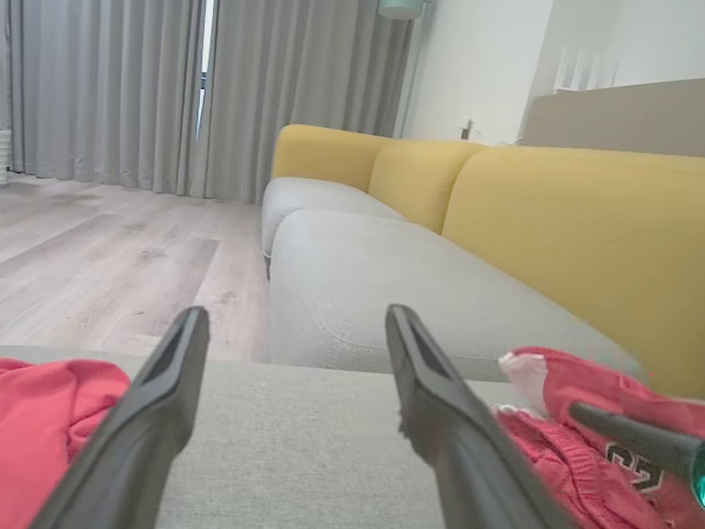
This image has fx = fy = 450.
> Point (412, 155) or point (488, 218), farther from camera?
point (412, 155)
> Point (324, 399) or point (569, 33), farther from camera?
point (569, 33)
> Point (464, 136) or point (681, 372), farther from camera?
point (464, 136)
> I'd like the distance from the camera to point (264, 489).
0.27m
> Can you estimate how far point (412, 155) is from point (569, 33)?
0.73m
